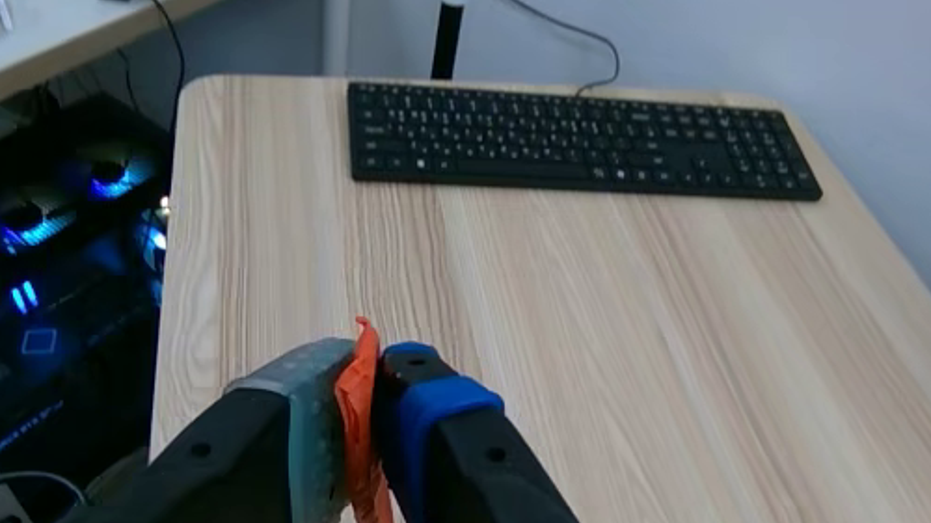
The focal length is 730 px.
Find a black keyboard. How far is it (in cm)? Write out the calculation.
Pixel: (580, 140)
Opposite edges: (349, 131), (801, 152)
Size in the image = sqrt((801 - 349)**2 + (152 - 131)**2) = 452 px
Physical size ~ 40.6 cm
Depth = focal length * physical size / size in the image = 730 * 40.6 / 452 = 65.6 cm
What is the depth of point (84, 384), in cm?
100.5
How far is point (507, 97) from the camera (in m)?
0.640
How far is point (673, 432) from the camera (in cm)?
46.5
